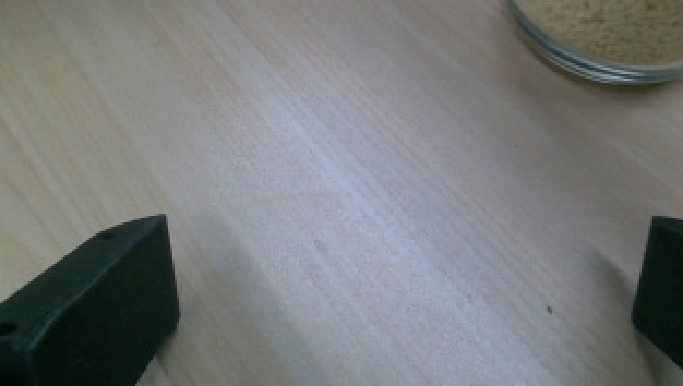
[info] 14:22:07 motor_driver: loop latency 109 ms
(1) what is distance of the tabletop seen at 315,160 to the camera
Solution: 153 millimetres.
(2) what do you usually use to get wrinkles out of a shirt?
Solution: an iron
(3) Point 618,166 or point 40,341, which one's closer?
Solution: Point 40,341.
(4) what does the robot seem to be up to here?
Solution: it's hard to say for sure, but the open gripper is hovering over the surface with nothing held between its fingers.
(5) Would you say point 271,195 or point 201,343 is farther from the camera?
Solution: Point 271,195.
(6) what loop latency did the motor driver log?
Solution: the motor driver logged a loop latency of 109 ms.
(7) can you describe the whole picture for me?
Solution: two dark gripper fingers poke in from the lower left and right edges, held apart over a pale wood-grain surface. in the top right corner there's part of a round, clear-rimmed container with something tan and grainy-looking in it. the middle is mostly empty, with a soft patch of light and a tiny dark speck near the right finger.
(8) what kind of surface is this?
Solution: a light wood-grain tabletop
(9) Between point 474,99 and point 564,308, which is further from where the shot was taken?
Solution: Point 474,99.
